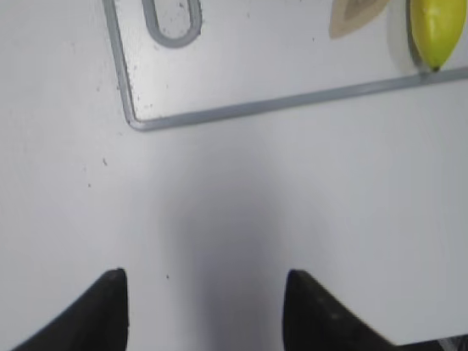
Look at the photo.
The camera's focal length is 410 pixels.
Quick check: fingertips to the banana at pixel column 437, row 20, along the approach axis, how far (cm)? 19.4
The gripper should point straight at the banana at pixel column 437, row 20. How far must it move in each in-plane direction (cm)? right 15.1 / up 8.1
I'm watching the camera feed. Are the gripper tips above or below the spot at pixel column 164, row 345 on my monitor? above
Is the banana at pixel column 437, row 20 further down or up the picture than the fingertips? up
